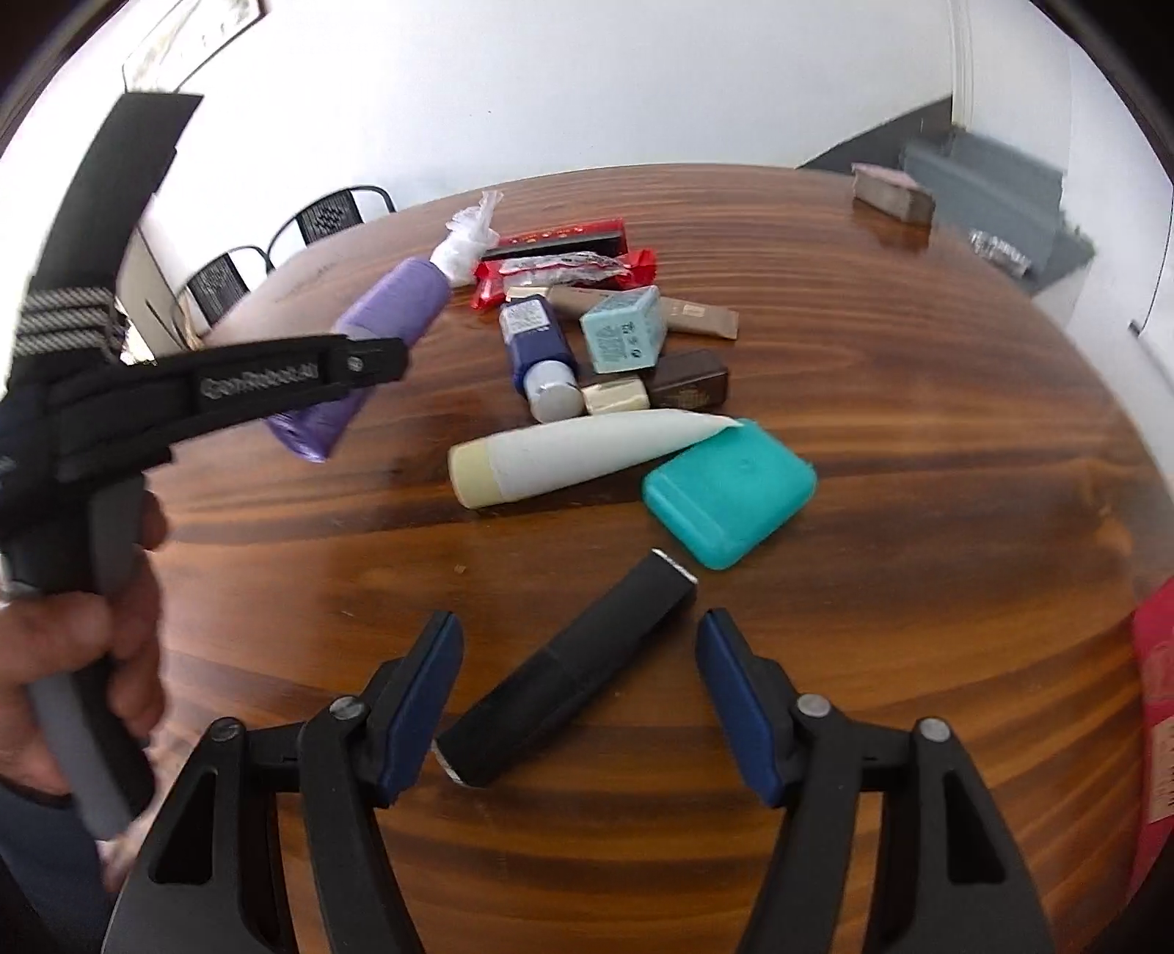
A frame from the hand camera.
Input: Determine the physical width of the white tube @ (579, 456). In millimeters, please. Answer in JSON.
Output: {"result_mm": 22}
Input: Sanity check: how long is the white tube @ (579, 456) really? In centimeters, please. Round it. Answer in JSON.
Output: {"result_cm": 10}
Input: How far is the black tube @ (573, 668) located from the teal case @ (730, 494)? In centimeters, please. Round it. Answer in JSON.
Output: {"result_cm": 7}
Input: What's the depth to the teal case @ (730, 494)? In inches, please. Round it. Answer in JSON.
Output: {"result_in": 5}
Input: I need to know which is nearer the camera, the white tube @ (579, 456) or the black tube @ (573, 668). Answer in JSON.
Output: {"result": "black tube"}
